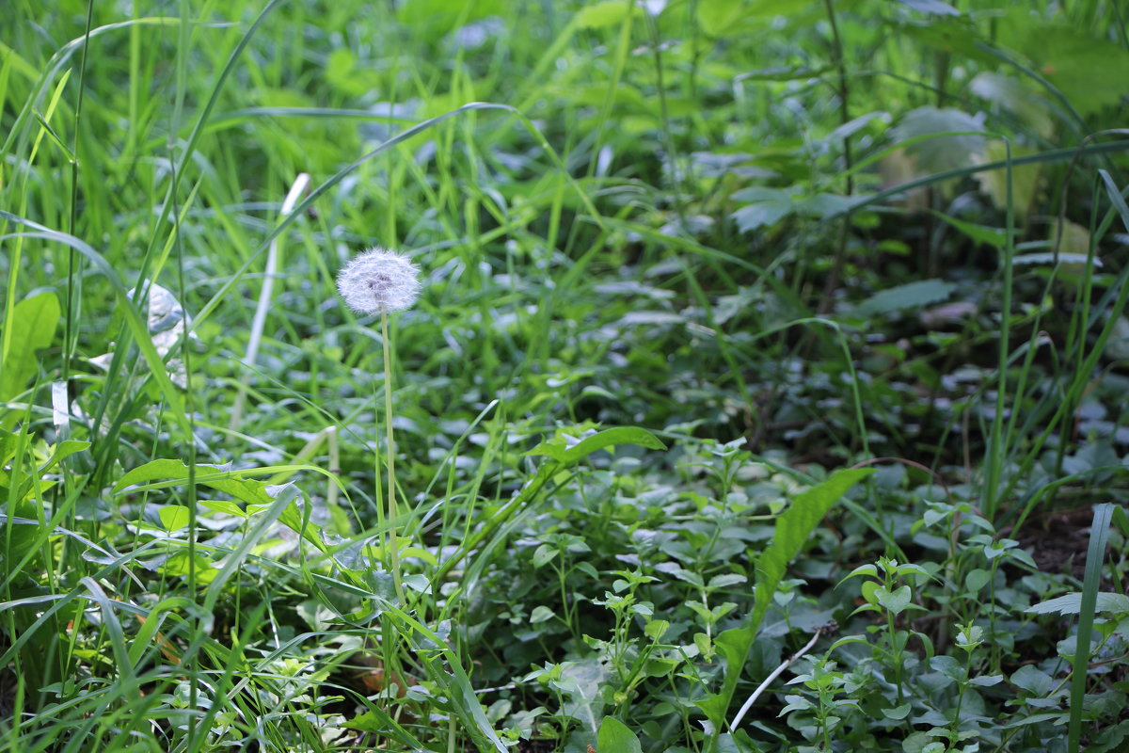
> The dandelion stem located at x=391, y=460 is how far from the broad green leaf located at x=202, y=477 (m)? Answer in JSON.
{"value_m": 0.086}
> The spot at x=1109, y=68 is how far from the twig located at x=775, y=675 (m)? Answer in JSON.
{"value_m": 0.568}
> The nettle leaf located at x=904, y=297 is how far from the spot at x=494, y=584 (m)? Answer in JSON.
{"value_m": 0.368}
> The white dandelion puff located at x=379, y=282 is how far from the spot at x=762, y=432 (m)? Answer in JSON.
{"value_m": 0.366}
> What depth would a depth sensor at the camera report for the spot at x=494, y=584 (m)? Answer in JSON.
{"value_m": 0.655}
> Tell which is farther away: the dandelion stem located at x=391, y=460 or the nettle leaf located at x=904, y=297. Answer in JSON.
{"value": "nettle leaf"}
